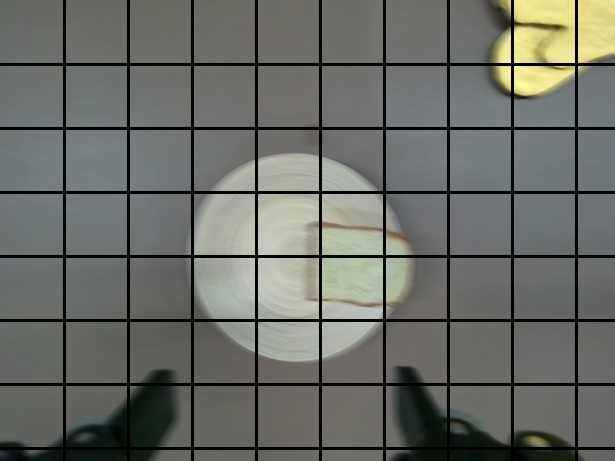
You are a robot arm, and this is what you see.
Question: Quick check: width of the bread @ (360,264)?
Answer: 141 mm

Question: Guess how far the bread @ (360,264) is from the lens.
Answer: 521 mm

